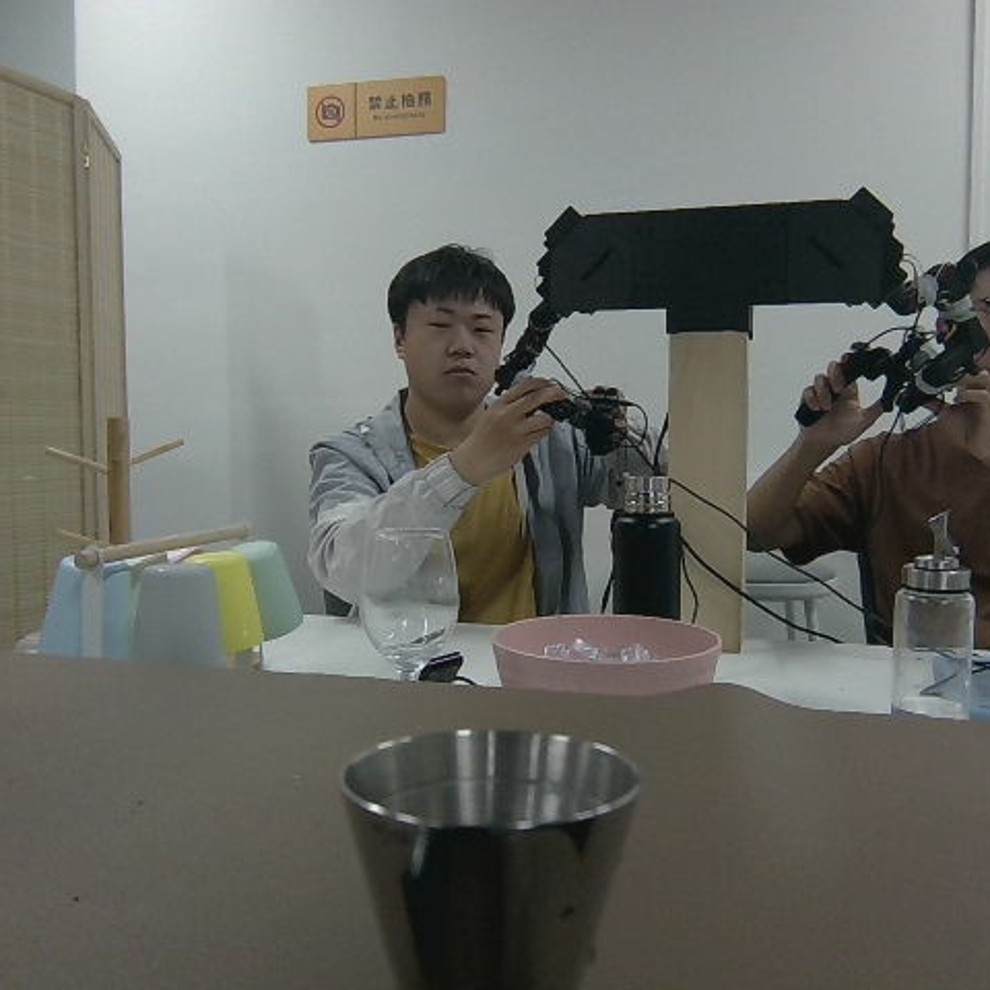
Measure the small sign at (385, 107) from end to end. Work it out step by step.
Physical size: about 38.7 cm
Opposite edges: (308, 113), (444, 103)
Apparent size = sqrt((444 - 308)^2 + (113 - 103)^2) = 136 px
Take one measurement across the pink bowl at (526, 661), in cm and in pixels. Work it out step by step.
Physical size: about 17.9 cm
Opposite edges: (496, 654), (718, 654)
Apparent size = 718 - 496 = 222 px
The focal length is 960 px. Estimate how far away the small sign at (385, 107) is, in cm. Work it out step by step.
Depth = focal length * physical size / apparent size = 960 * 38.7 / 136 = 273.2 cm
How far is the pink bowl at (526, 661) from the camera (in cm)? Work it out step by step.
Depth = focal length * physical size / apparent size = 960 * 17.9 / 222 = 77.4 cm
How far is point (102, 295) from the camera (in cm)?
202.0
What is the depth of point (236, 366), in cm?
273.1
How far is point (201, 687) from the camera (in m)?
0.629
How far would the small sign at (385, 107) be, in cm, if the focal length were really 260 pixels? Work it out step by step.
Depth = focal length * physical size / apparent size = 260 * 38.7 / 136 = 74.0 cm
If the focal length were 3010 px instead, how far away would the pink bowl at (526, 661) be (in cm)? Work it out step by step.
Depth = focal length * physical size / apparent size = 3010 * 17.9 / 222 = 242.7 cm
